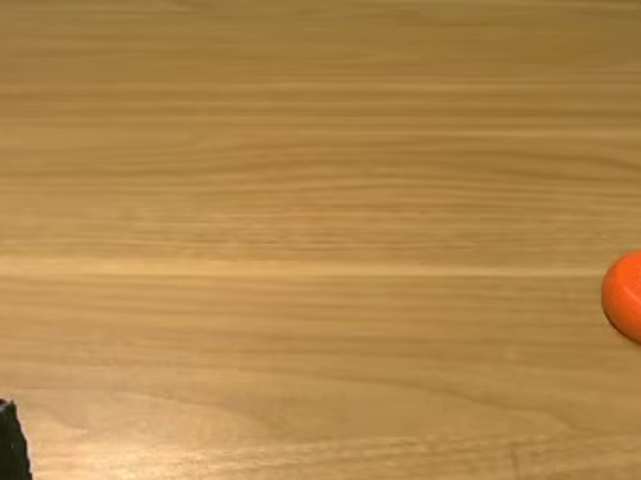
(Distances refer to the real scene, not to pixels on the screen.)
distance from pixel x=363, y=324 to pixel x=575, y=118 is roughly 0.202 m
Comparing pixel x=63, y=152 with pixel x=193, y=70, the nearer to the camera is pixel x=63, y=152.
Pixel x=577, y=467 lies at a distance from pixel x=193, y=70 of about 0.306 m.
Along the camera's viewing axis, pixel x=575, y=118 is 0.409 m out.
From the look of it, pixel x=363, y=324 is 0.292 m from the camera.
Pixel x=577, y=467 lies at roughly 0.245 m from the camera.
